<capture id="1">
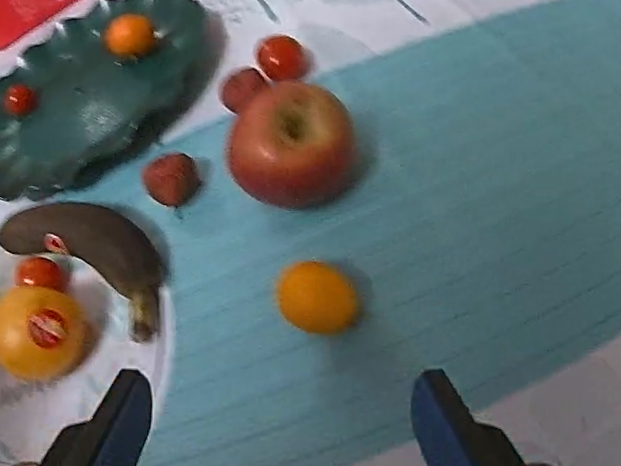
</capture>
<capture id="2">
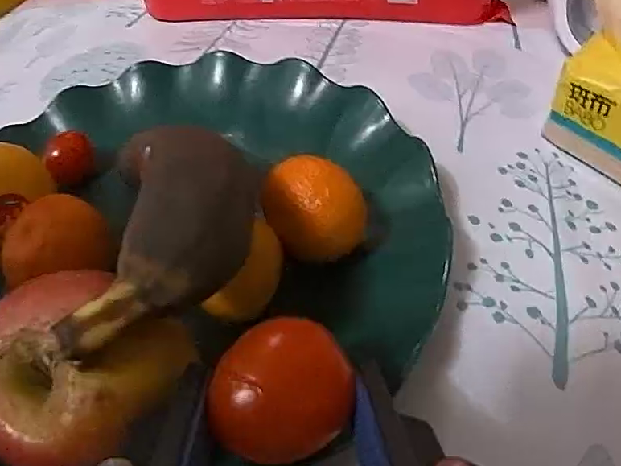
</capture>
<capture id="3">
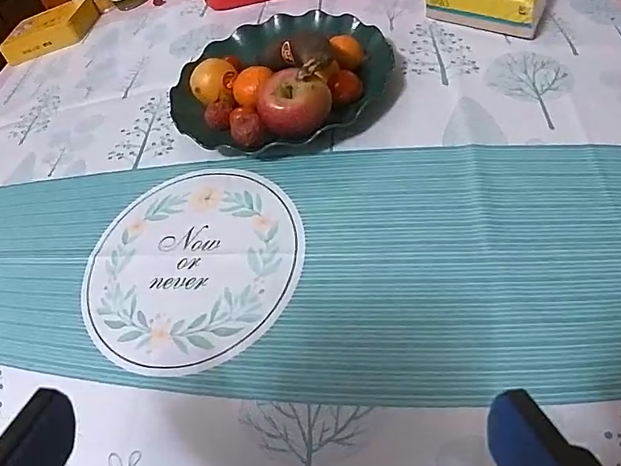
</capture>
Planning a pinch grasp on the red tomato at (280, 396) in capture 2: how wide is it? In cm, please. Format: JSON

{"value_cm": 3.5}

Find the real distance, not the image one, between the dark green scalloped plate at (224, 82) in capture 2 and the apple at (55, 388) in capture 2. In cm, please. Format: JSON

{"value_cm": 19.5}

